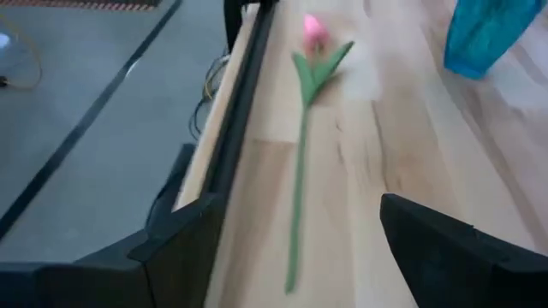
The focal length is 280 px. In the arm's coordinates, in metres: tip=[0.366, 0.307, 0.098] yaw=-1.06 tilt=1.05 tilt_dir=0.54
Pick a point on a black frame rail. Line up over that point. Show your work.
Black frame rail: at (244, 94)
Spot straight below the gripper: (302, 279)
Gap right in the picture ≈ -0.050 m
Gap up in the picture ≈ 0.184 m
Picture right, in the arm's axes = (cos(yaw), sin(yaw)) = (cos(-1.06), sin(-1.06)) = (0.489, -0.872)
Picture up, in the arm's axes = (-sin(yaw), cos(yaw)) = (0.872, 0.489)
Move = gap right * picture right + gap up * picture up = -0.050 * (0.489, -0.872) + 0.184 * (0.872, 0.489) = (0.136, 0.134) m
New position = tip + move = (0.366, 0.307) + (0.136, 0.134) = (0.502, 0.441) m
Distance to move = sqrt(0.136^2 + 0.134^2) = 0.191 m
Lined up to begin with (within 0.02 m)? 0.191 >= 0.02, so no
